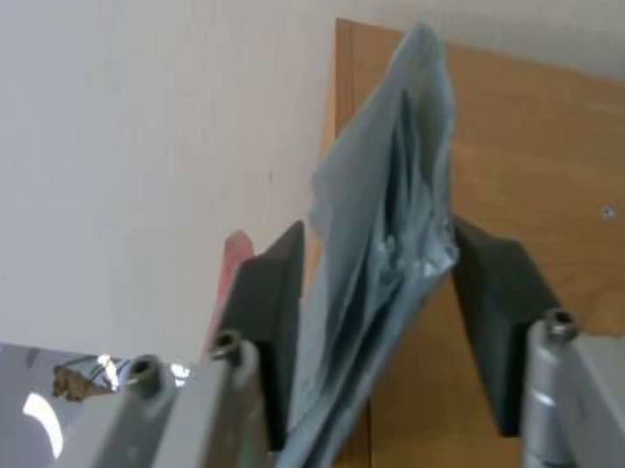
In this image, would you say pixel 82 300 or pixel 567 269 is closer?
pixel 567 269

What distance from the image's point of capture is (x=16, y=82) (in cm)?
41.4

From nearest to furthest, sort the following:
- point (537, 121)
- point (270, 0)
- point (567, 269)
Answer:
1. point (567, 269)
2. point (537, 121)
3. point (270, 0)

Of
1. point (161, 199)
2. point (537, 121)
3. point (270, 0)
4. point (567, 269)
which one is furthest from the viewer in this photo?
point (161, 199)

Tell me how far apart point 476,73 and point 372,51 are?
0.085 meters

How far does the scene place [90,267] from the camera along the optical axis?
0.526 m

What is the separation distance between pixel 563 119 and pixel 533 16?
110mm

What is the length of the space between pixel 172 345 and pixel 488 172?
0.469 metres

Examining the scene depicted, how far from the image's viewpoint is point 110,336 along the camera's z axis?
585mm

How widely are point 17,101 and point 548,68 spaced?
492mm

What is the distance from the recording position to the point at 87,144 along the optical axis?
444 mm

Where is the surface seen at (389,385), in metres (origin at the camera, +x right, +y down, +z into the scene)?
(0.029, 0.042, 0.158)

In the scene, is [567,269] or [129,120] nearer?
[567,269]

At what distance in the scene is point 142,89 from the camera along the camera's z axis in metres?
0.413

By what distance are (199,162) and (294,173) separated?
9.8cm

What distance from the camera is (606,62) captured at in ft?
1.256

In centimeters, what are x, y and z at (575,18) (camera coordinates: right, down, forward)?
(24.0, -14.8, 36.5)

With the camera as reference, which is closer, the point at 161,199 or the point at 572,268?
the point at 572,268

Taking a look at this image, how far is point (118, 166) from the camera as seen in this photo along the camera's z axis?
0.456 metres

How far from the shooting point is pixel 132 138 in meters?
0.439

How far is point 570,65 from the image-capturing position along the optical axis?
0.384 meters

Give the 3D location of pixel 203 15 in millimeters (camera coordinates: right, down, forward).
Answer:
(-95, -145, 377)

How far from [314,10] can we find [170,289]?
0.313 m
